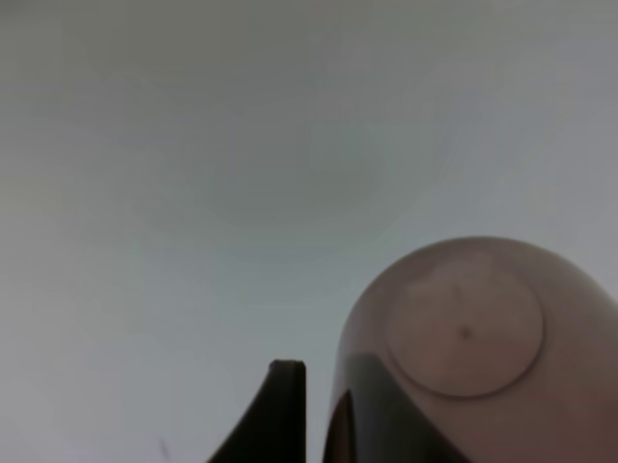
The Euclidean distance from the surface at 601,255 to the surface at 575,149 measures 5 centimetres.
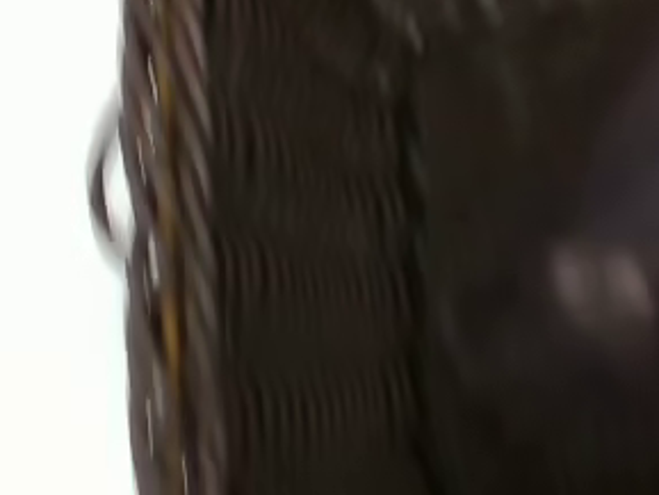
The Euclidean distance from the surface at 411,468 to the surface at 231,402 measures 6 centimetres.
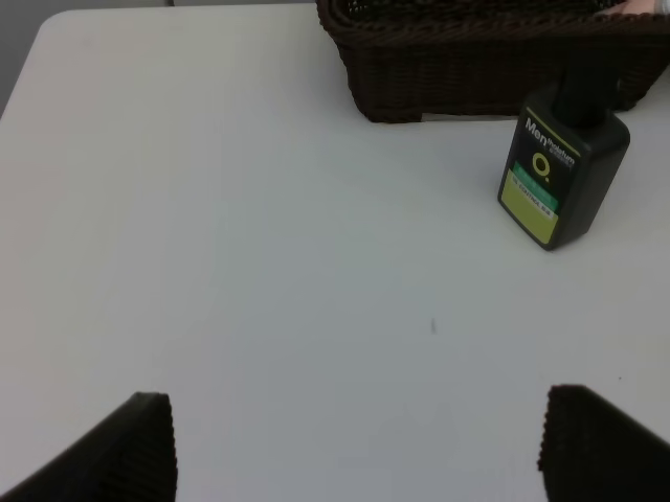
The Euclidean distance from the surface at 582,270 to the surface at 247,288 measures 22 centimetres.
